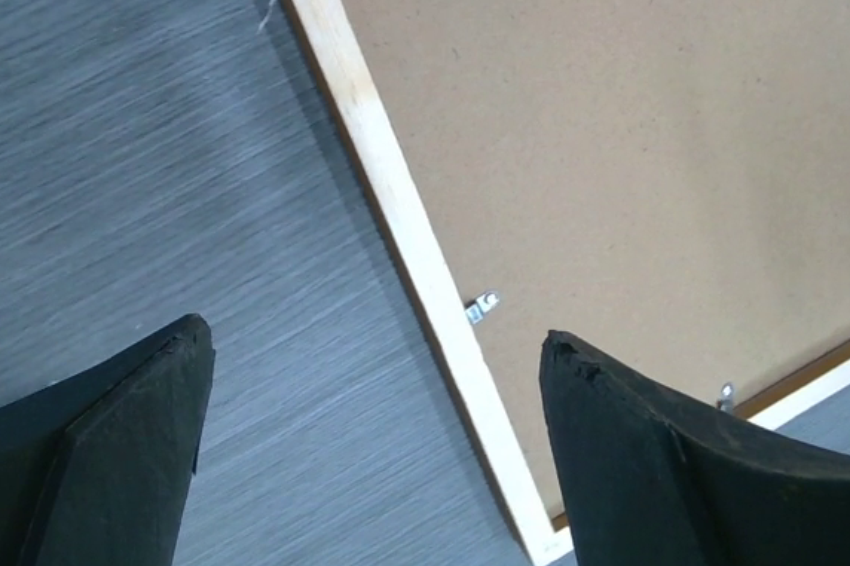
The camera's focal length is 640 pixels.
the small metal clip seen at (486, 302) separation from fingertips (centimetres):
12.7
